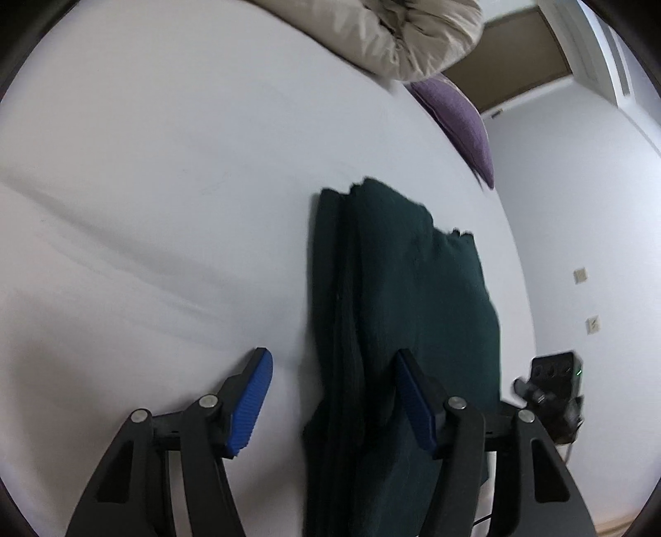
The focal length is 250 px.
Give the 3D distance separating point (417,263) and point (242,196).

approximately 11 centimeters

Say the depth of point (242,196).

approximately 12 centimeters

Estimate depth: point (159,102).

approximately 9 centimeters

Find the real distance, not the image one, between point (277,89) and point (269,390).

approximately 22 centimeters

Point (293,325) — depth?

approximately 12 centimeters

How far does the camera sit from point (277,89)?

approximately 16 centimeters

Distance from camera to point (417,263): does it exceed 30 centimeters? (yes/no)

no

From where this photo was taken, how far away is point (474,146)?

approximately 58 centimeters

